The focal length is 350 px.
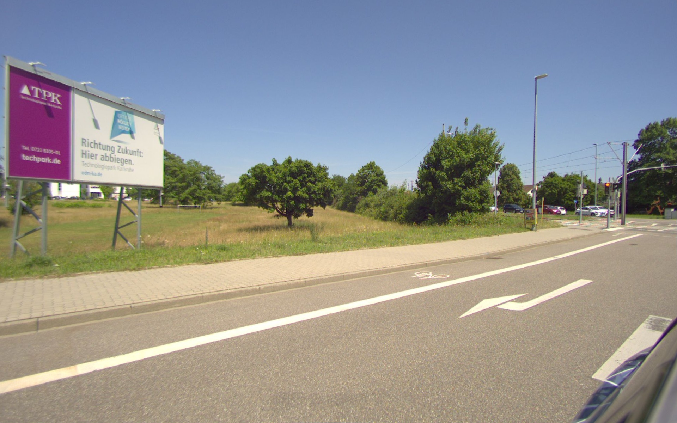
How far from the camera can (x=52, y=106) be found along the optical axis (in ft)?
44.3

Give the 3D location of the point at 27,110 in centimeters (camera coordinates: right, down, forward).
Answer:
(-1104, -337, 1261)

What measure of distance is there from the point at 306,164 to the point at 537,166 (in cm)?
1783

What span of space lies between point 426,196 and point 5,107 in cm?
3538

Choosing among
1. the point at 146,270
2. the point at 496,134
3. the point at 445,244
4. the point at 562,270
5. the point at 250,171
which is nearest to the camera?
the point at 146,270

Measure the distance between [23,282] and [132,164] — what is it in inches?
519

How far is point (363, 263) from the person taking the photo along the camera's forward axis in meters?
8.61

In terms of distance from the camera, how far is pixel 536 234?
17.2 meters

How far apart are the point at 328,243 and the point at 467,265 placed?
4.22 metres

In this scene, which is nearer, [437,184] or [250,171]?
[250,171]

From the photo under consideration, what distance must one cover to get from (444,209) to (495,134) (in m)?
9.01

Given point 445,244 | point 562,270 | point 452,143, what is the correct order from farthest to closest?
point 452,143
point 445,244
point 562,270

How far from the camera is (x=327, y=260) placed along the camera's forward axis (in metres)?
8.95

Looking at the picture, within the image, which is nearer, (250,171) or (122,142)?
(122,142)

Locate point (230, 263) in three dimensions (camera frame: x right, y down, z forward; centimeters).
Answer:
(-241, 125, 810)

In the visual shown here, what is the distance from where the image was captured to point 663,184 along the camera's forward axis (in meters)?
73.1

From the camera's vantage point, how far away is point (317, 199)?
30852mm

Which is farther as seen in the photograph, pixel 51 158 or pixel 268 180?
pixel 268 180

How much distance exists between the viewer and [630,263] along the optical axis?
381 inches

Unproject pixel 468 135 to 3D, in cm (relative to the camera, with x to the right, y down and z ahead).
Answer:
(1541, -792, 3998)

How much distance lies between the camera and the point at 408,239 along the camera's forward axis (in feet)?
44.2

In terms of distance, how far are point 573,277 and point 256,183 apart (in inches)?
984

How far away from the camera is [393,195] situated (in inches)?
2242
